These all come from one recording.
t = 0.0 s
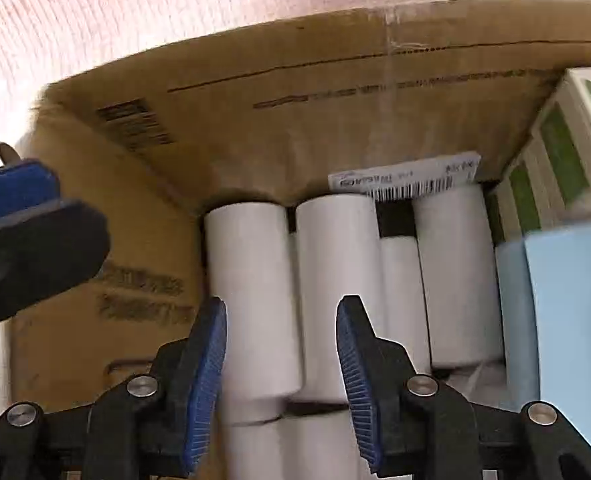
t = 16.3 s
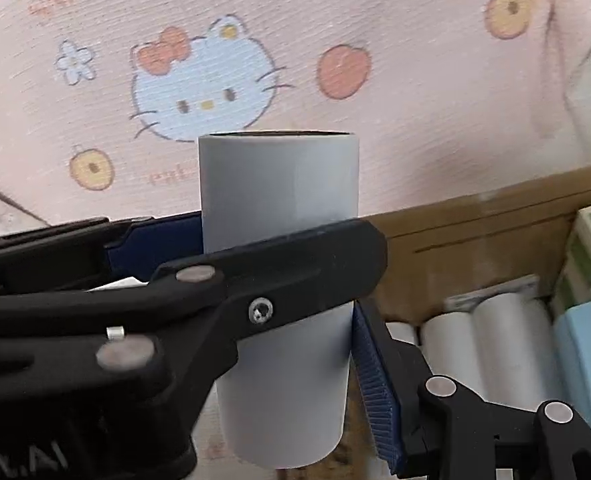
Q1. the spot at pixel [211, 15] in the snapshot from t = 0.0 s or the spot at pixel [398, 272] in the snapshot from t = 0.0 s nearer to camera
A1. the spot at pixel [398, 272] in the snapshot from t = 0.0 s

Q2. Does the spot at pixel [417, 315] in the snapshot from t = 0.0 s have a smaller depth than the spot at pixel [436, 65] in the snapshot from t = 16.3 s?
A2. yes

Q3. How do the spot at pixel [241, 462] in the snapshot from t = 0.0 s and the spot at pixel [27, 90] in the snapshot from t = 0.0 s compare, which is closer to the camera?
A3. the spot at pixel [241, 462] in the snapshot from t = 0.0 s

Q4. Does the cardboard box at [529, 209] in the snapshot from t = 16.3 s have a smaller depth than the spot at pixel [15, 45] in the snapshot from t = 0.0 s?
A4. yes

